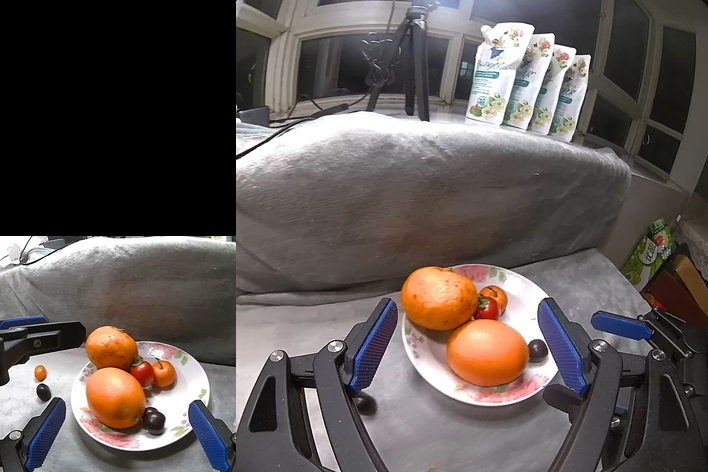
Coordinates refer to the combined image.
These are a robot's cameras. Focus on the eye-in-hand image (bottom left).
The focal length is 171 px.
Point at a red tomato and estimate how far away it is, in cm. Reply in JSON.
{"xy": [143, 373], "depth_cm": 21.1}
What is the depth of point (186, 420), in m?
0.17
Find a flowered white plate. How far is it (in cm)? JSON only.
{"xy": [197, 390], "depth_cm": 20.2}
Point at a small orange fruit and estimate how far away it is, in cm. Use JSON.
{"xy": [40, 373], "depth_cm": 28.1}
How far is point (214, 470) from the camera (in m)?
0.14
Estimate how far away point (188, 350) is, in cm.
27.0
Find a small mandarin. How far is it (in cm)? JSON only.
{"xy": [163, 373], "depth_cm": 22.3}
